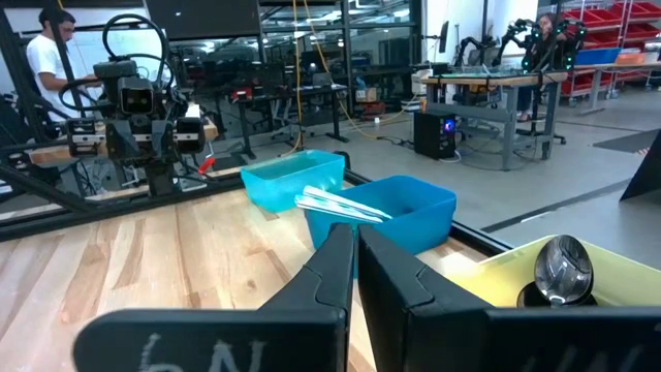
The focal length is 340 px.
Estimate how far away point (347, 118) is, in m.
5.287
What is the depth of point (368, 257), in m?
0.085
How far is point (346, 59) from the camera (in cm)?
484.7
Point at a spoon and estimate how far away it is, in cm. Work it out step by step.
Pixel: (563, 265)
Endpoints: (534, 274), (592, 266)
Apparent size = √((592 - 534)² + (274 - 266)²) = 59 px
Real size ≈ 5.0 cm
Distance from the camera = focal length × real size / apparent size = 340 × 5.0 / 59 = 28.8 cm
